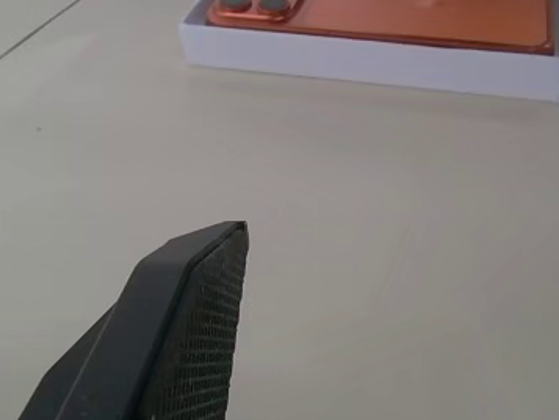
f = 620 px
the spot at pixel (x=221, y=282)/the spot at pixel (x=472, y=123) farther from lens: the spot at pixel (x=472, y=123)
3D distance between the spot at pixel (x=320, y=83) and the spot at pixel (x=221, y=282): 20.6 cm
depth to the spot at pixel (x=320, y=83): 28.3 cm
